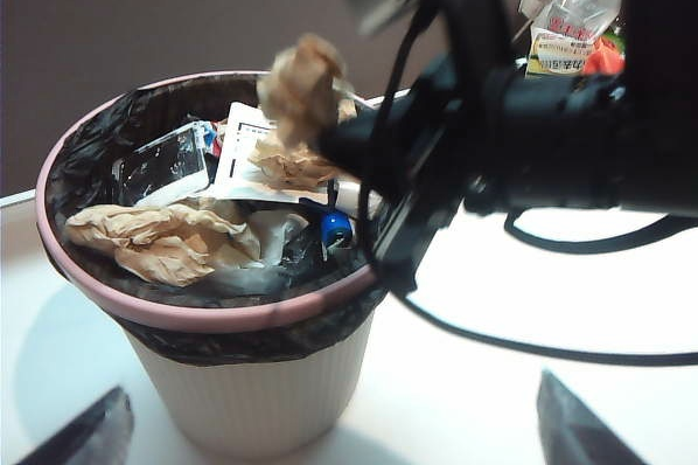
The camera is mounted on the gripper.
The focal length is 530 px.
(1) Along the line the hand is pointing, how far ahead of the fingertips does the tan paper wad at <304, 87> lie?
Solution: Roughly 7 in ahead of the tips.
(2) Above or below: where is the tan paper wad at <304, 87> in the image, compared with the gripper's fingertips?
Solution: The tan paper wad at <304, 87> appears above the gripper's fingertips in the image.
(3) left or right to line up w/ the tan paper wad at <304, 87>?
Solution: Easy: left.
